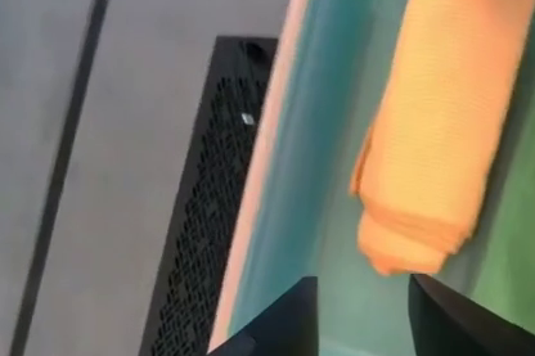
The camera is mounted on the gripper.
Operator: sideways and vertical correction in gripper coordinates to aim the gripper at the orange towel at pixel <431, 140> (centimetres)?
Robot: It's 3.6 centimetres to the right and 2.7 centimetres up.
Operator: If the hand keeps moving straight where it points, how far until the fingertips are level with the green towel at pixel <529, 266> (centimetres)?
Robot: 6.8 centimetres.
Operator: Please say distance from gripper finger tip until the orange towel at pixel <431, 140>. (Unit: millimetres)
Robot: My estimate: 94 millimetres.
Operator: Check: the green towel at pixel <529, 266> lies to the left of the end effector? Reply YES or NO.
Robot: NO
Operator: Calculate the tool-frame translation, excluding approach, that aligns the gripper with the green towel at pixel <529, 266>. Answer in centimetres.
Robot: The sideways and vertical offset from the gripper's axis to the green towel at pixel <529, 266> is 8.0 centimetres to the right and 2.6 centimetres down.
